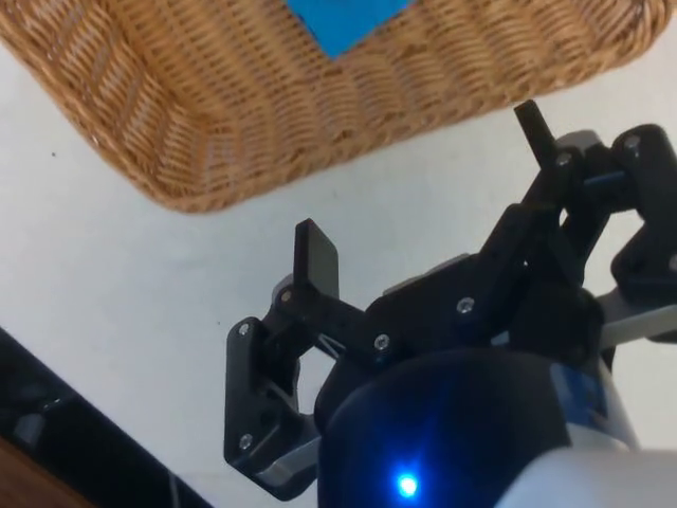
Query: What's the 3D distance pixel (65, 91) to the blue cube @ (345, 22), in cm? Digits only.
Result: 14.8
Query: depth of the blue cube @ (345, 22)
(Unit: cm) Digits only.
Result: 29.5
Query: I wonder if pixel (287, 269) is further away from the camera than pixel (387, 30). (yes/no)
Result: yes
